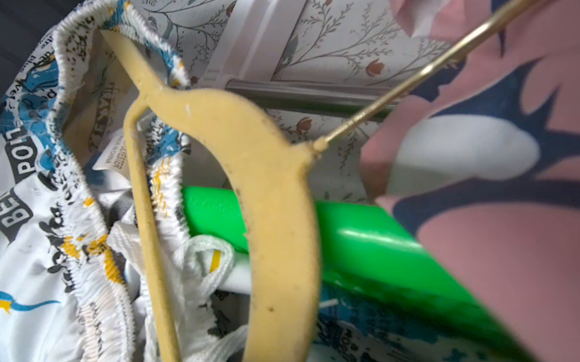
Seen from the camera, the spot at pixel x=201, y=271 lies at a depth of 12 centimetres.
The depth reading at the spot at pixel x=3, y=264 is 13 centimetres.
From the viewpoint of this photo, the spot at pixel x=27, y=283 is 13 centimetres away.
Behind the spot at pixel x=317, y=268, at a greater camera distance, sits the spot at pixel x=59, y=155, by 5 centimetres.
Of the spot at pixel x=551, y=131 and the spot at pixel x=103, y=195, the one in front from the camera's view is the spot at pixel x=551, y=131.
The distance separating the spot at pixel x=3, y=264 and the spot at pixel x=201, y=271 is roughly 11 centimetres.
